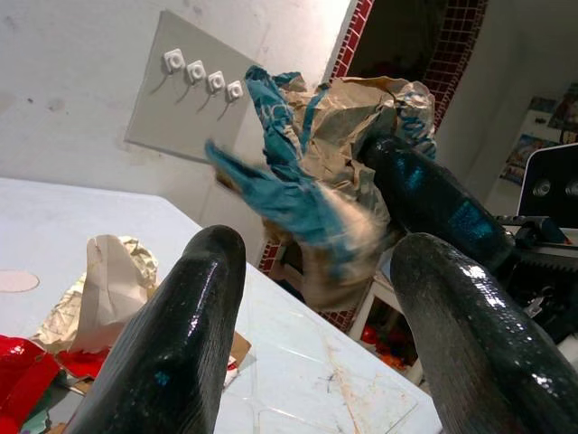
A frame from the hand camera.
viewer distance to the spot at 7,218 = 21.3 inches
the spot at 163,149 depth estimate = 34.6 inches
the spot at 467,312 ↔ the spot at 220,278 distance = 1.8 inches
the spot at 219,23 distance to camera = 33.7 inches
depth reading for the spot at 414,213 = 5.2 inches
